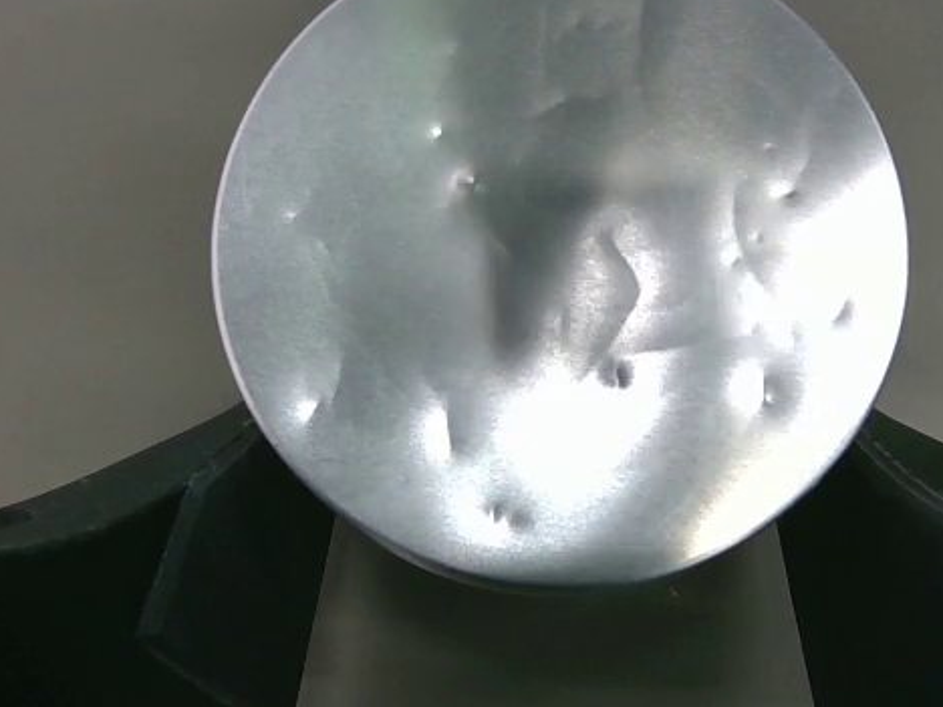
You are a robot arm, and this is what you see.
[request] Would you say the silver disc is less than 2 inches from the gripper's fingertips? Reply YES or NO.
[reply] NO
